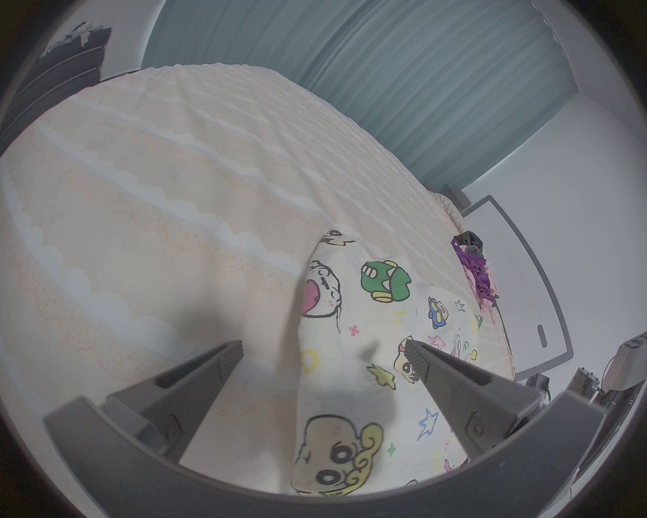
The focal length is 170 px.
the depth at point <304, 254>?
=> The distance from the camera to point <304, 254> is 146 mm.
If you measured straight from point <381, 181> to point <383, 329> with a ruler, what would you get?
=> The straight-line distance between point <381, 181> and point <383, 329> is 414 mm.
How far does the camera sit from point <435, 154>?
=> From the viewpoint of this photo, point <435, 154> is 1232 mm away.
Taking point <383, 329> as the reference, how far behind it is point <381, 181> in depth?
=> Point <381, 181> is farther from the camera than point <383, 329> by 307 mm.
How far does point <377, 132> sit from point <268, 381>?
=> Measured in 3D, the distance from point <268, 381> to point <377, 132> is 1582 mm.
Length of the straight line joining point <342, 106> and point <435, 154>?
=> The distance of point <342, 106> from point <435, 154> is about 897 mm.
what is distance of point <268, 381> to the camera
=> The distance between the lens and point <268, 381> is 82 mm.
